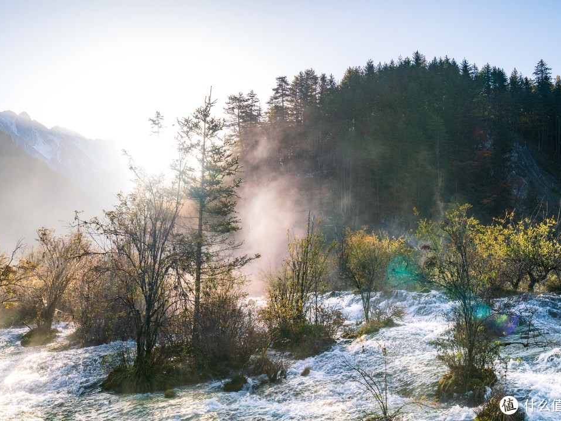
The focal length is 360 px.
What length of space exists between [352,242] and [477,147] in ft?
141

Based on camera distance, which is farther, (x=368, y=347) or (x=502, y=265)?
(x=502, y=265)

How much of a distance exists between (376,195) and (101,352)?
5136cm

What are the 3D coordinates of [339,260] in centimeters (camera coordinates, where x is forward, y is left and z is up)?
(2868, -467, -393)

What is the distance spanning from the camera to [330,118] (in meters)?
66.0

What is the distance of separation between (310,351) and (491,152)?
188ft

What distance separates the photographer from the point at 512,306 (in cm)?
1634

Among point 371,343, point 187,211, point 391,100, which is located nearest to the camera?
point 371,343

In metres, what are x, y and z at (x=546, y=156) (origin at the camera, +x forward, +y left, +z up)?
(69.83, -51.17, 10.43)

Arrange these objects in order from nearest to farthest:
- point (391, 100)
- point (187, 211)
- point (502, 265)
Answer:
point (502, 265) → point (187, 211) → point (391, 100)

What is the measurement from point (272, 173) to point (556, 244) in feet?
170

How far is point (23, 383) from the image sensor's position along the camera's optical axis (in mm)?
11725

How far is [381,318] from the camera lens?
1924 cm

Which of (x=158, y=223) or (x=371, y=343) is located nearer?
(x=158, y=223)

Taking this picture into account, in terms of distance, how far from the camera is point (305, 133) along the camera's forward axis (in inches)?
2661

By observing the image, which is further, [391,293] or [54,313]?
[391,293]

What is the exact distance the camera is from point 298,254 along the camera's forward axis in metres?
15.9

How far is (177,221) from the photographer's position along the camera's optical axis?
935 inches

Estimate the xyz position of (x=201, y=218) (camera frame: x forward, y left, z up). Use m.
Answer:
(23.75, 5.11, -0.55)

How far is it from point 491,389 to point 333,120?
200ft

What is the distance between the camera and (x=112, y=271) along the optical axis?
1189 centimetres

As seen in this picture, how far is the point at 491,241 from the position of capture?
1936 centimetres

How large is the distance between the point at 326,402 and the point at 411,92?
6657 centimetres
